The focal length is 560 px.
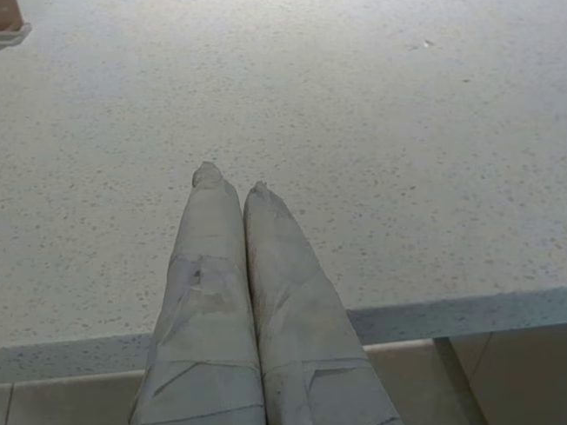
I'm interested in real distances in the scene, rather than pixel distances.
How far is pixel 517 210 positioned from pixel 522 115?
0.388ft

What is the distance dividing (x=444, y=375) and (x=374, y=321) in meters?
1.058

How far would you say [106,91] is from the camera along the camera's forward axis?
0.521m

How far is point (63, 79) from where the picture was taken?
54.0cm

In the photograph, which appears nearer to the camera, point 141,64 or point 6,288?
point 6,288

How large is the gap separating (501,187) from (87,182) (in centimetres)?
30.8

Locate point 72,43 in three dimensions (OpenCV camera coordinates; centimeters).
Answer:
(-23.1, -18.6, 59.5)

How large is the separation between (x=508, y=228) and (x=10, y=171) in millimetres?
378

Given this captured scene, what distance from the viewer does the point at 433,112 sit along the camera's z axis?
1.631ft

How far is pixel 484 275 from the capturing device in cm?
37.1

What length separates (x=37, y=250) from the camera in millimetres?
373

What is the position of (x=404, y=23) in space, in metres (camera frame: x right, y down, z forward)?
(0.121, -0.193, 0.614)

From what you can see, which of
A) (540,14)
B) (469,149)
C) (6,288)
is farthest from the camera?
(540,14)

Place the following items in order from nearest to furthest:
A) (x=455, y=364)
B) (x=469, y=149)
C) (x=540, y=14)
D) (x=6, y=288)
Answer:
(x=6, y=288) → (x=469, y=149) → (x=540, y=14) → (x=455, y=364)

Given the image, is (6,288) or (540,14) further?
(540,14)

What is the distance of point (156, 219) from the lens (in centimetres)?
39.6

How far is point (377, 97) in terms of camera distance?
1.673 feet

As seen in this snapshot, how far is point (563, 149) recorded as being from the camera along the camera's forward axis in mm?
465

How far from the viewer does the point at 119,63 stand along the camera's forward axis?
0.557 metres

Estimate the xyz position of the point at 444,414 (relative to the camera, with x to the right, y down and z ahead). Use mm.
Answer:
(344, 440, 1256)

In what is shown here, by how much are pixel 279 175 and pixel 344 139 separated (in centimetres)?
7.0

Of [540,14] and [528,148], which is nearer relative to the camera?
[528,148]

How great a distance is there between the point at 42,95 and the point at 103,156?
129 millimetres
